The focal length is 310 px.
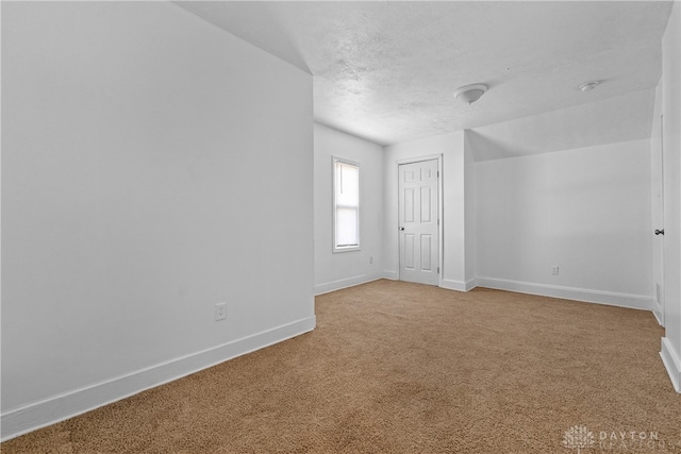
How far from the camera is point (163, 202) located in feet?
6.55

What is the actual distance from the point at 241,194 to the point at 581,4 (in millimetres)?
2700

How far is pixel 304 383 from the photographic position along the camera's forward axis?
198cm

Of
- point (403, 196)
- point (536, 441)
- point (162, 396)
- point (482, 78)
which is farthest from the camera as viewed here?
point (403, 196)

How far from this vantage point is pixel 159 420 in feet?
5.29

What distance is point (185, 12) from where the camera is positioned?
82.5 inches

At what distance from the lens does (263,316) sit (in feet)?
8.46

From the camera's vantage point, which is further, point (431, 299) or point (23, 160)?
point (431, 299)

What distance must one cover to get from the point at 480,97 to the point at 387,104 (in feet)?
3.41

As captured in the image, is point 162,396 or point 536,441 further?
point 162,396

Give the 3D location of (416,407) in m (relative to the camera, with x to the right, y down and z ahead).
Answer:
(0.42, 1.00, 1.70)

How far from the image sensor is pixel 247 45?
2.45 metres

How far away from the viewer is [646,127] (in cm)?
362

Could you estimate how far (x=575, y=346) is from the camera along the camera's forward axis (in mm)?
2594

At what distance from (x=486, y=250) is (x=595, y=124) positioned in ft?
7.14

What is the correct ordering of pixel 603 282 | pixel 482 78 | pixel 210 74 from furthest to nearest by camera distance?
1. pixel 603 282
2. pixel 482 78
3. pixel 210 74

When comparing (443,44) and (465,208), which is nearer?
(443,44)

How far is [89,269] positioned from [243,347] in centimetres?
118

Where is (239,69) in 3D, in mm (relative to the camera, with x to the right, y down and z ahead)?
(-786, -1231, 2410)

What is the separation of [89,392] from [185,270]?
81 cm

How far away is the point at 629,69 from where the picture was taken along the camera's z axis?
2.86 metres

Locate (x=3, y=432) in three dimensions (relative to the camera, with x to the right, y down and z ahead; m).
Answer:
(-1.60, 0.97, 1.46)

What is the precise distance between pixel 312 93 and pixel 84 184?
6.66 feet
